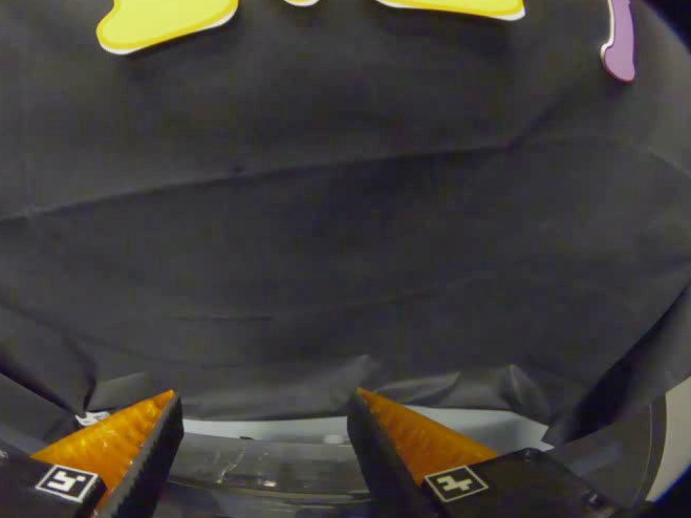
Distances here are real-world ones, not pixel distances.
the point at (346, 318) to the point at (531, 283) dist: 14.6 in
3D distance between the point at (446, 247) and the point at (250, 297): 12.1 in
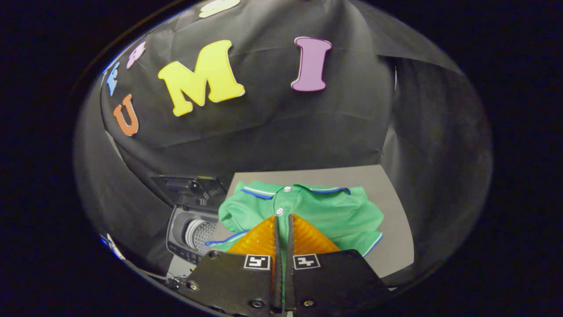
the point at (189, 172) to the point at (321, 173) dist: 34.5 in
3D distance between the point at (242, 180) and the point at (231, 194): 1.9 in
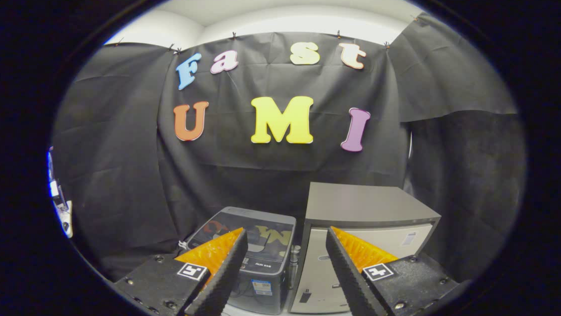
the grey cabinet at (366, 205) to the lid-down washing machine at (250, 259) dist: 16.7 in
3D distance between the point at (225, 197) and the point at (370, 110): 45.5 in
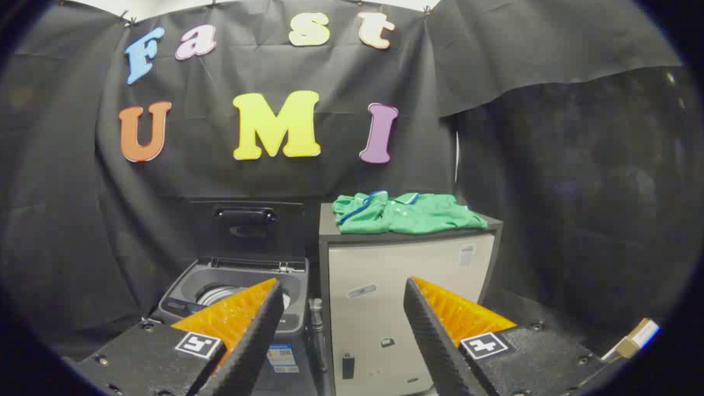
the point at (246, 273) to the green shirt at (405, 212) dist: 20.3 in
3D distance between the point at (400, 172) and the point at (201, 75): 41.3 in
